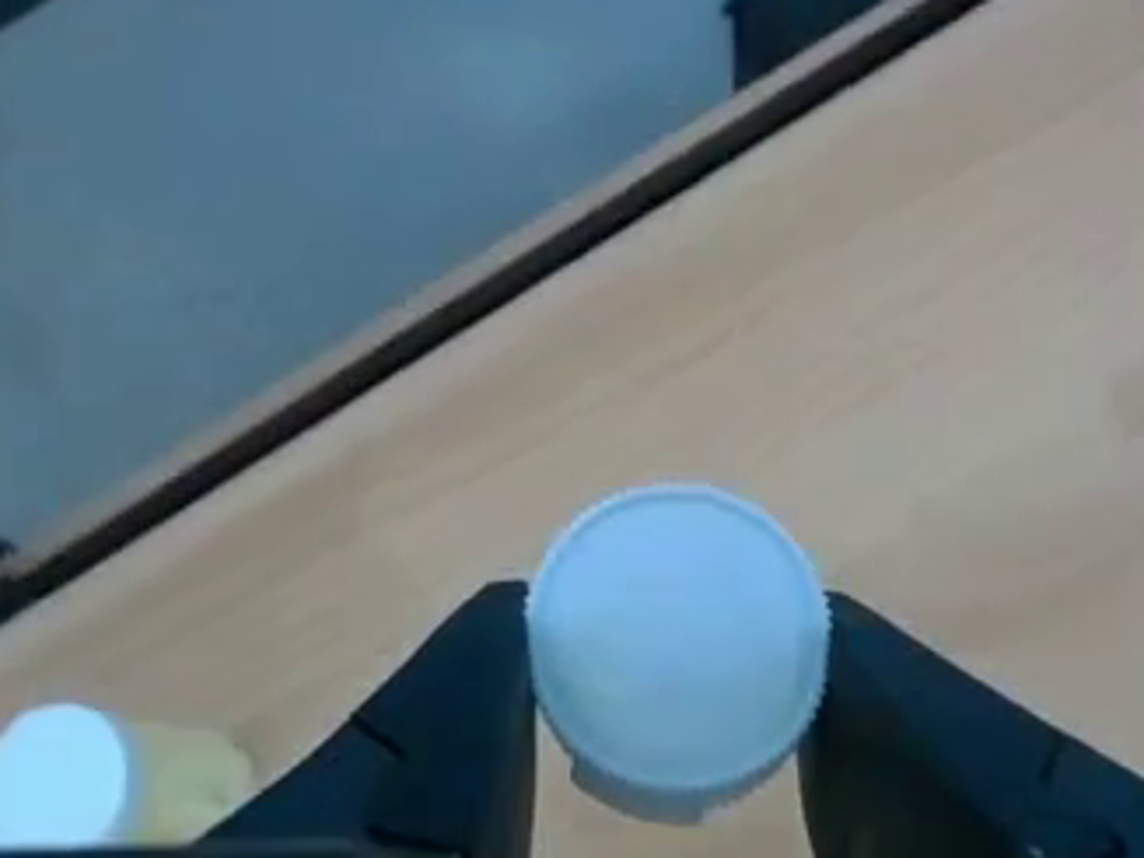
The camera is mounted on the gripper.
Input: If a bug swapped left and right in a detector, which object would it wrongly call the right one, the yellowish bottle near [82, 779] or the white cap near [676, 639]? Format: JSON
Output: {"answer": "the yellowish bottle"}
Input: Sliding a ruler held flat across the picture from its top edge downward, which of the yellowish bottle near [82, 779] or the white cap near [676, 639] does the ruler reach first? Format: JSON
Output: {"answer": "the white cap"}
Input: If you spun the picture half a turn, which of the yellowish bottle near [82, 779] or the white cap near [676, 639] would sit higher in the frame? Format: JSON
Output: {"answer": "the yellowish bottle"}
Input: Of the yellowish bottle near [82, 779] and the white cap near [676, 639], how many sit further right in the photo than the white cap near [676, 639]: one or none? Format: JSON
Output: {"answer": "none"}
